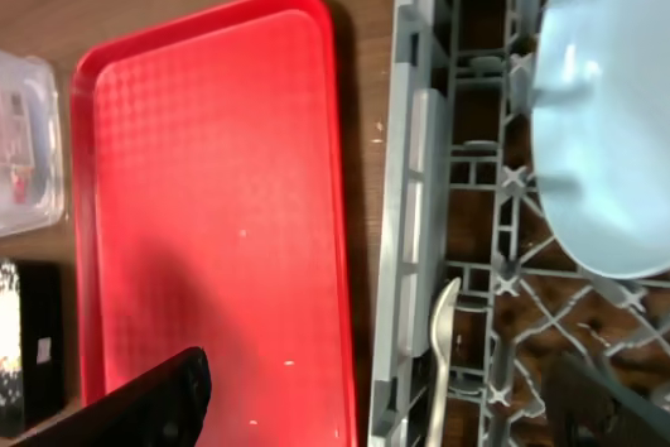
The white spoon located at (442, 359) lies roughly 18 centimeters from the fingertips.
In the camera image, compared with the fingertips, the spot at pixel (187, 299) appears higher.
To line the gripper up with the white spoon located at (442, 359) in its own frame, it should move 4 centimeters to the right and 12 centimeters down.
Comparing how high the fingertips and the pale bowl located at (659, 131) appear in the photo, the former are lower.
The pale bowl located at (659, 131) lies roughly 16 centimeters from the fingertips.
